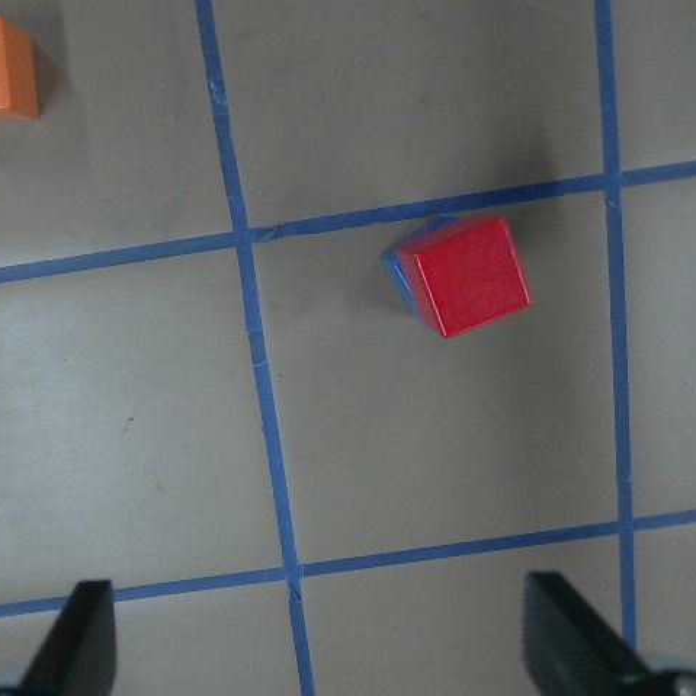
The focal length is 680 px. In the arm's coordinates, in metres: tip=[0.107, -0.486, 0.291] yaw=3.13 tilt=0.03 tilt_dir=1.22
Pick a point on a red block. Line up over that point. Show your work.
Red block: pixel (462, 270)
Going straight down, the gripper lands at: (287, 371)
Error right in the picture ≈ 0.087 m
Error up in the picture ≈ 0.068 m
Picture right, in the arm's axes = (cos(yaw), sin(yaw)) = (cos(3.13), sin(3.13)) = (-1.000, 0.012)
Picture up, in the arm's axes = (-sin(yaw), cos(yaw)) = (-0.012, -1.000)
Move = error right × picture right + error up × picture up = 0.087 × (-1.000, 0.012) + 0.068 × (-0.012, -1.000) = (-0.088, -0.067) m
New position = tip + move = (0.107, -0.486) + (-0.088, -0.067) = (0.019, -0.553) m
Distance to move = √((-0.088)² + (-0.067)²) = 0.111 m
Already lined up (within 0.02 m)? 0.111 ≥ 0.02, so no
